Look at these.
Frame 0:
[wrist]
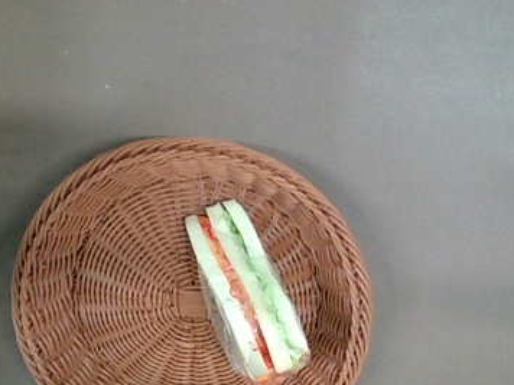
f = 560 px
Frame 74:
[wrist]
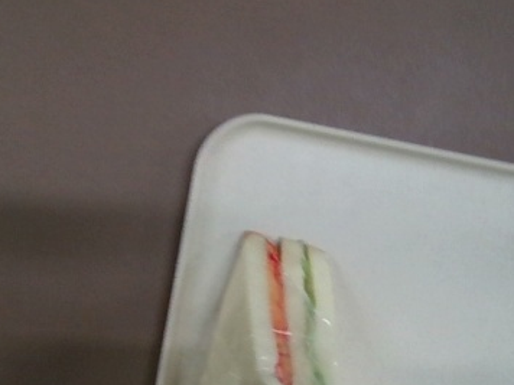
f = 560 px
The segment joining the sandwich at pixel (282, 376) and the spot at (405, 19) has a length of 20 cm.
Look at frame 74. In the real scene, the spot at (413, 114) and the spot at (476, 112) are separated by 4 cm, point to point.
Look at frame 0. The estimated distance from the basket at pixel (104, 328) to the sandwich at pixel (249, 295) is 17 cm.
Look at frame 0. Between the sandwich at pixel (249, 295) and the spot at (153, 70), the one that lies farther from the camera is the spot at (153, 70).
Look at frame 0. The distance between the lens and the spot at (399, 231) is 49 cm.
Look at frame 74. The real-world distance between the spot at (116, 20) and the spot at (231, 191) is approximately 11 cm.
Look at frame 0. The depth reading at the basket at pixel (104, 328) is 49 cm.
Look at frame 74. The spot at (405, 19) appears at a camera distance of 32 cm.
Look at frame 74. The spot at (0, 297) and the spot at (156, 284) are 9 cm apart.
